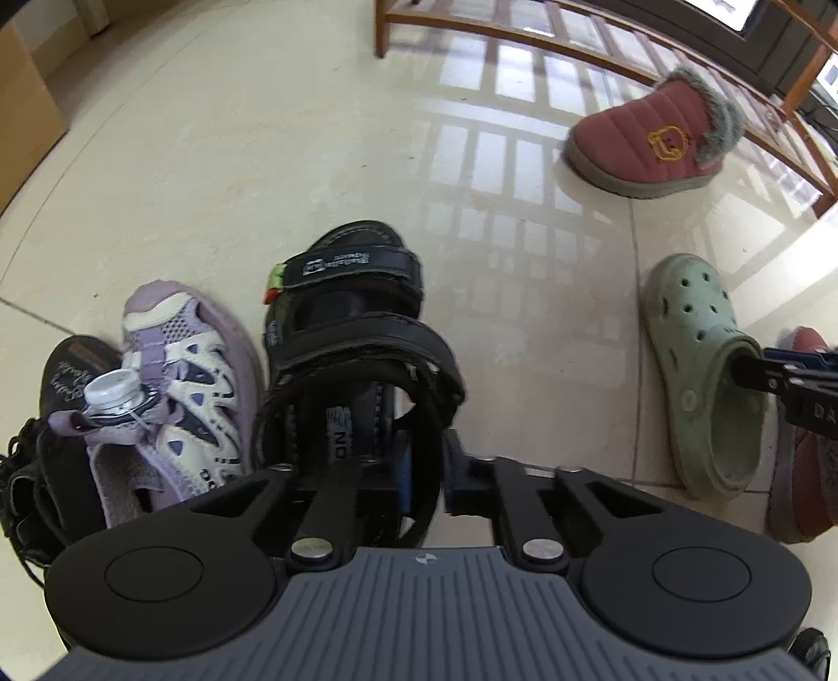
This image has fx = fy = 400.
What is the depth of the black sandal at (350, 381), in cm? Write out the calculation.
Actual size ≈ 7.0 cm
Edge pixels: (270, 374), (464, 391)
Size in pixels = √((464 − 270)² + (391 − 374)²) = 195 px
Depth = focal length × actual size ÷ size in pixels = 400 × 7.0 ÷ 195 = 14.4 cm
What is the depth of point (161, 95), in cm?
31.8
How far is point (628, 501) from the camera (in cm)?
7.4
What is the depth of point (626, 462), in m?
0.211
